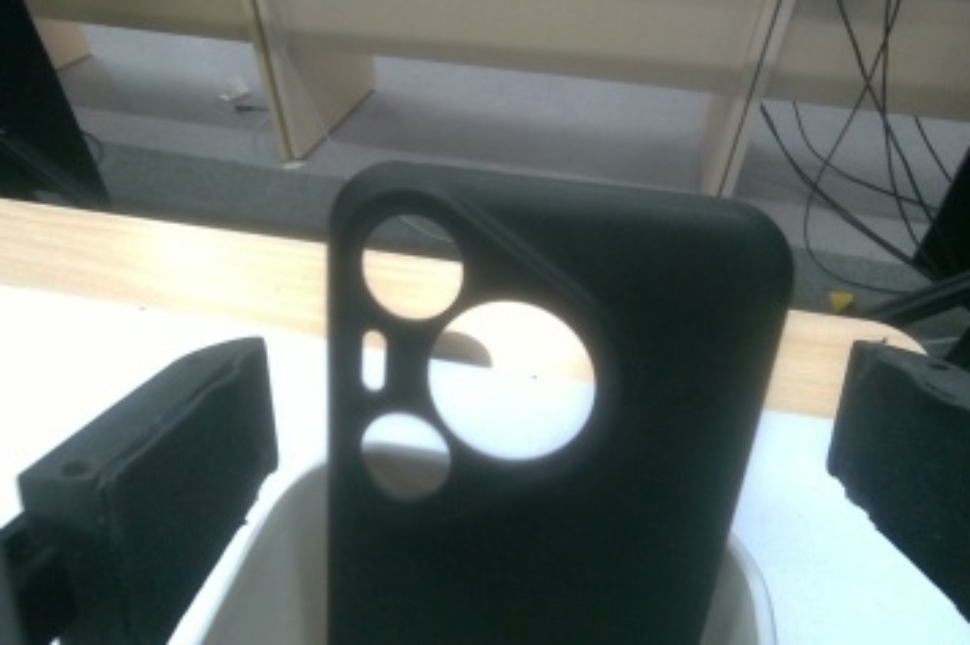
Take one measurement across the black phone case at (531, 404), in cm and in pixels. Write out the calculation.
Physical size ≈ 7.5 cm
Endpoints: (331, 404), (761, 404)
Size in the image = 761 - 331 = 430 px
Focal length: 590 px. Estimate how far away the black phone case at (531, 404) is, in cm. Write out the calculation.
Distance from the camera = focal length * physical size / size in the image = 590 * 7.5 / 430 = 10.3 cm
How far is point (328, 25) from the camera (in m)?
1.442
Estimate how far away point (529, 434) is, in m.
0.245
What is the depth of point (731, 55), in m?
1.313
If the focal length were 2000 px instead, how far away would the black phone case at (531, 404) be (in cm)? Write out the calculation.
Distance from the camera = focal length * physical size / size in the image = 2000 * 7.5 / 430 = 34.9 cm
